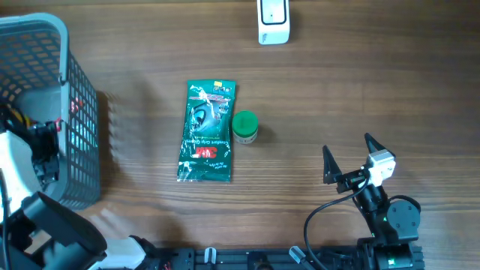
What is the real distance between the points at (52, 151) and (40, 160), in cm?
3.7
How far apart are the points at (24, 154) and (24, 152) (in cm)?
0.6
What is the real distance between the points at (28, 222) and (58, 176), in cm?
32.8
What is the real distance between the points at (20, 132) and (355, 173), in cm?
61.0
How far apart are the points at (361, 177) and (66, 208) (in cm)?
51.9
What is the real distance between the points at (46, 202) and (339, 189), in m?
0.534
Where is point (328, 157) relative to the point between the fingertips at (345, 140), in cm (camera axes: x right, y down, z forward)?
-4.4, 3.4, -3.3
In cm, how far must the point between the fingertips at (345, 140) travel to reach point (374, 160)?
7.8
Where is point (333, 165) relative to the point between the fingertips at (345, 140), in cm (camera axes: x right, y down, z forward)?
-3.9, 4.9, -4.9
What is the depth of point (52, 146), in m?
0.725
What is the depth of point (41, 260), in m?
0.443
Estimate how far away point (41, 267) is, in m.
0.429
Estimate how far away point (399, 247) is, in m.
0.646
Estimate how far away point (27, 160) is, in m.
0.535
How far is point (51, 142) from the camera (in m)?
0.726
